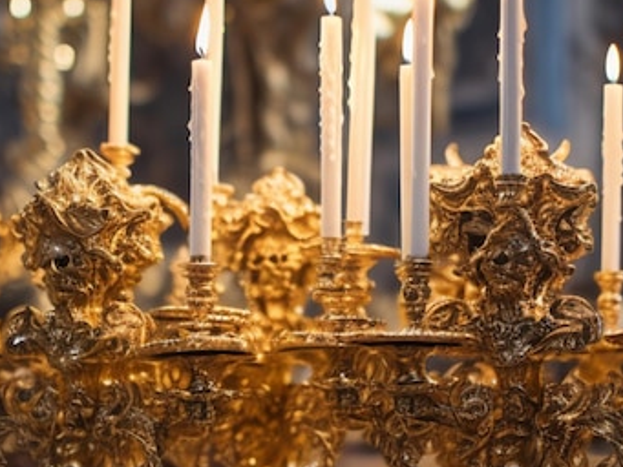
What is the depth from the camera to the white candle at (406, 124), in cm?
192.2
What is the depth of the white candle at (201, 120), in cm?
181.0
